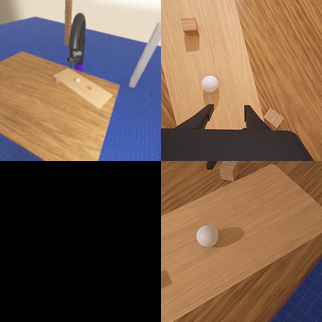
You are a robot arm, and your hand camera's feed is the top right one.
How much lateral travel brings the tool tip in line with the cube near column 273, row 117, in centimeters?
Looks like 10.0 centimeters to the right.
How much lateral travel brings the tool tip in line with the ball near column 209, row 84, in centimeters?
Looks like 5.5 centimeters to the left.
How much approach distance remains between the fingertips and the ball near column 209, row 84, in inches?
4.5 inches or so.
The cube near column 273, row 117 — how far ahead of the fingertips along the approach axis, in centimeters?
11.8 centimeters along the approach axis.
